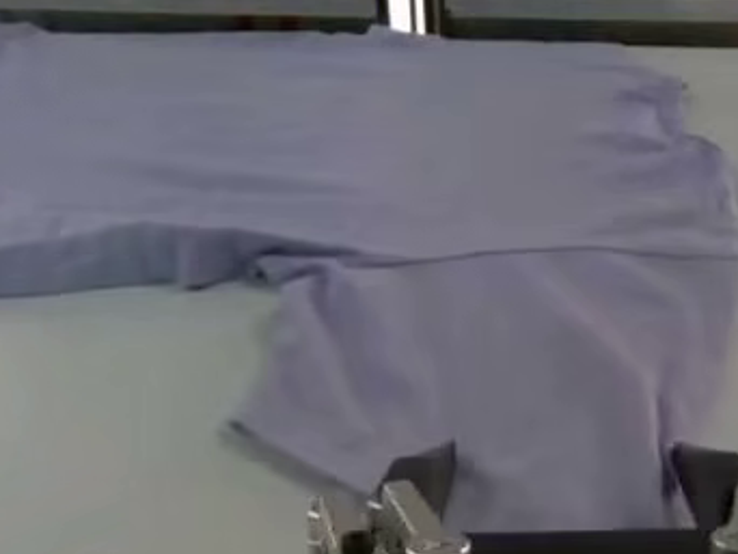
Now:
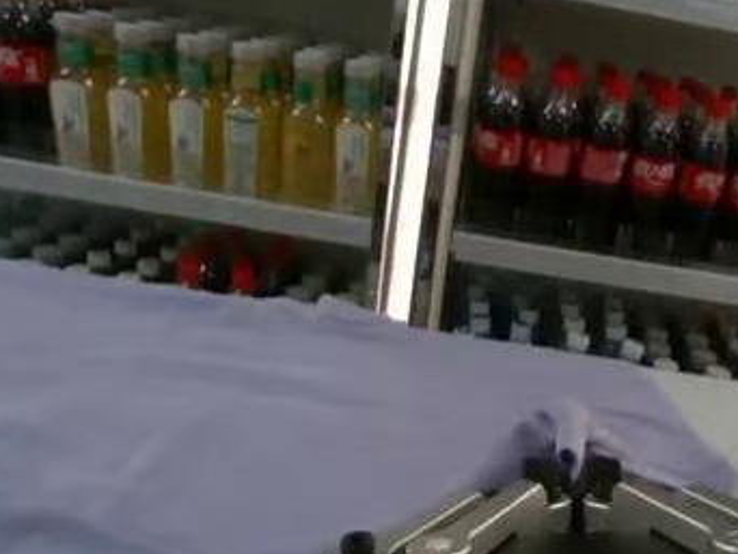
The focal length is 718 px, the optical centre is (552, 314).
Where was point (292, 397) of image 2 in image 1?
[381, 84]
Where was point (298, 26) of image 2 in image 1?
out of view
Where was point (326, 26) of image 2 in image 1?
out of view
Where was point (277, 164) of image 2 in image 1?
out of view
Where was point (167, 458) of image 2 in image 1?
[321, 118]
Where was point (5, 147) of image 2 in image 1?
out of view
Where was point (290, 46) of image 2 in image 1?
out of view
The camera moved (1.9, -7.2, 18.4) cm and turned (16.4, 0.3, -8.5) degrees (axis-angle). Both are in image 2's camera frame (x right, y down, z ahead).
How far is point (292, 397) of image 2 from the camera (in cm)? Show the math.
In image 1: (381, 84)
Lens distortion: small
Corrected for the turn = (381, 84) rotated by (-16.4, -0.3, 8.5) degrees = (405, 275)
Parallax in y = 275 - 397 = -122 px
Pixels from centre = 275 - 314 = -39 px
Depth = (focal length × move down - pixels from centre × move ahead) / parallax = (718 × (-7.2) - (-39) × 18.4) / (-122) = (-5169.6 - (-717.6)) / (-122) = -4452 / (-122) = 36.5 cm
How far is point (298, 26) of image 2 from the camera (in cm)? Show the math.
In image 1: out of view, so can't triangulate
Estimated depth ≈ 120.9 cm
